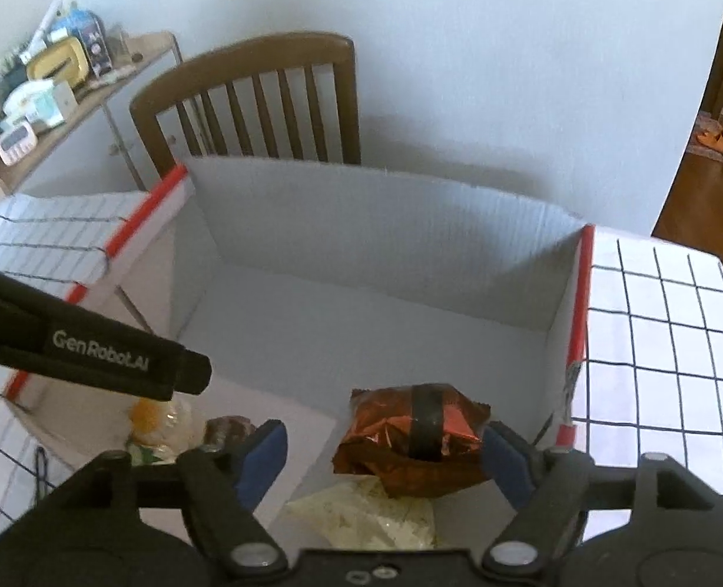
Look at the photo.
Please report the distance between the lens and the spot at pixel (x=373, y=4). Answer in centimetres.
~80.2 cm.
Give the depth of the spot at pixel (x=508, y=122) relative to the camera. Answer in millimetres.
~965 mm.
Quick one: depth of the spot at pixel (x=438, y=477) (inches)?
~7.5 in.
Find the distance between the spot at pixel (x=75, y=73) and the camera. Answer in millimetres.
~781 mm.
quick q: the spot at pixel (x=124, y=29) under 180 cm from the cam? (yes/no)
Yes.
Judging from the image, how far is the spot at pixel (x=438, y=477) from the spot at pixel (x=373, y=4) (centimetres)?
~94.2 cm.
